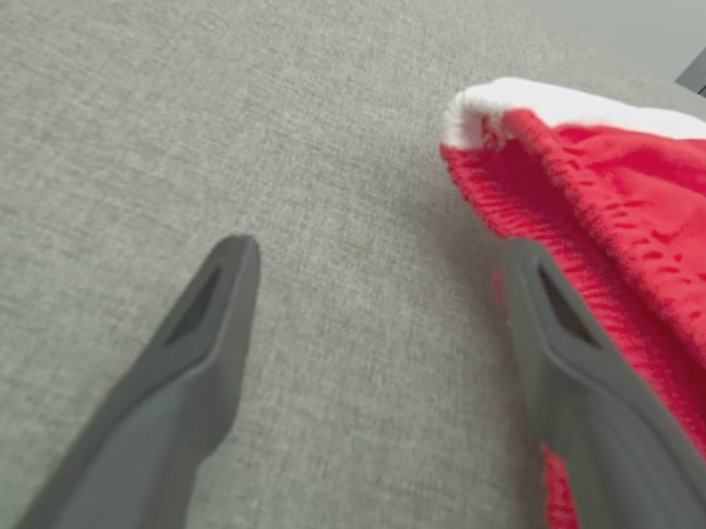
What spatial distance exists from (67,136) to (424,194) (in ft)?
0.26

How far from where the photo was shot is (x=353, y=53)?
19.0 cm

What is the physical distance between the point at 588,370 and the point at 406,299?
0.207 ft

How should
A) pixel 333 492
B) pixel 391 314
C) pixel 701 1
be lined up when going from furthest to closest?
pixel 701 1 > pixel 391 314 > pixel 333 492

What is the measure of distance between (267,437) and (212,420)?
0.03 meters

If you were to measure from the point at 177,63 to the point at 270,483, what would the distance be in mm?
102

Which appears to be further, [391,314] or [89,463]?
[391,314]

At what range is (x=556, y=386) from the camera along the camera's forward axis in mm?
80

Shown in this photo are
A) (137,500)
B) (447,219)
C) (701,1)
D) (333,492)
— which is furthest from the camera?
(701,1)

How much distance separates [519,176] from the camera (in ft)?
0.44

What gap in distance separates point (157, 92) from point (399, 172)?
0.196 ft

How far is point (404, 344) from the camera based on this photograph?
0.13 metres

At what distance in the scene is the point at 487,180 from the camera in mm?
134

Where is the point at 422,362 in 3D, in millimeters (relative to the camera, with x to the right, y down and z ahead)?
(14, 19, 130)

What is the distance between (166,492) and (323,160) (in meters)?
0.10

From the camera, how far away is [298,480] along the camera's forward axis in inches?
4.27

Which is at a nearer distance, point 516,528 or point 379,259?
point 516,528

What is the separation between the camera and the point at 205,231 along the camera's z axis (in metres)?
0.13

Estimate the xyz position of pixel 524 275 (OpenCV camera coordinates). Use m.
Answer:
(0.025, 0.002, 0.094)

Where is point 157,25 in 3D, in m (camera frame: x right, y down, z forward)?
(-0.049, -0.060, 0.164)

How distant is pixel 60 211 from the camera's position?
0.12 meters

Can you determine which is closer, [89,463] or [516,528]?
[89,463]

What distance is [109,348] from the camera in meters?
0.11
